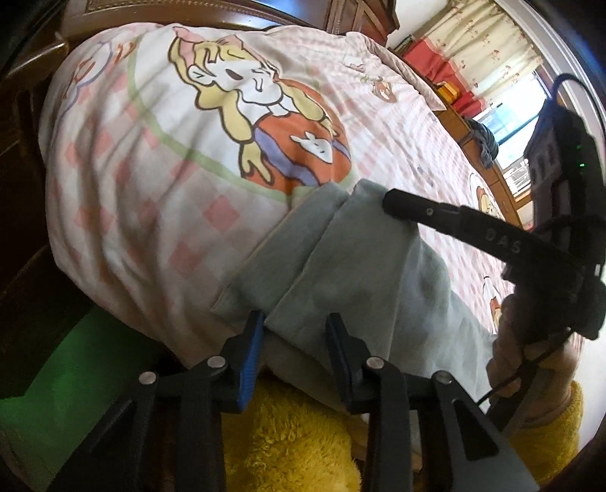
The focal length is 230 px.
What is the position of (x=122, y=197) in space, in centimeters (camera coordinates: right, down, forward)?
(-10.7, -3.8, 11.3)

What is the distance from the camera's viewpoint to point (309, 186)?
0.492 feet

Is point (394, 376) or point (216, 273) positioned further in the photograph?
point (216, 273)

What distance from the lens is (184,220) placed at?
11.8 cm

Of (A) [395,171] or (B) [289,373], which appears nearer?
(B) [289,373]

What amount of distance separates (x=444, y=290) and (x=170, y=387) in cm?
21.3

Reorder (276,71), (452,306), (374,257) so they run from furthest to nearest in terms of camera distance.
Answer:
(276,71) → (452,306) → (374,257)

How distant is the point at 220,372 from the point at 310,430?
0.320 ft

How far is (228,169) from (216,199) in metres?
0.02

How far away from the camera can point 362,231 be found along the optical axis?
144mm

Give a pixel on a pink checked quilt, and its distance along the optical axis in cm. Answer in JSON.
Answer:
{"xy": [159, 182], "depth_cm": 11.4}

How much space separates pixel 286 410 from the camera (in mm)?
126

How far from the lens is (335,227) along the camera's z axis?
0.14 metres

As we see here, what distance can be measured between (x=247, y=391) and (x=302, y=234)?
89 mm

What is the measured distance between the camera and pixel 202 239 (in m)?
0.12

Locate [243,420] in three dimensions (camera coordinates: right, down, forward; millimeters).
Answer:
(-32, 104, 120)

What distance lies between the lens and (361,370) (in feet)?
0.24

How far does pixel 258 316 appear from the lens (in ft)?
0.35
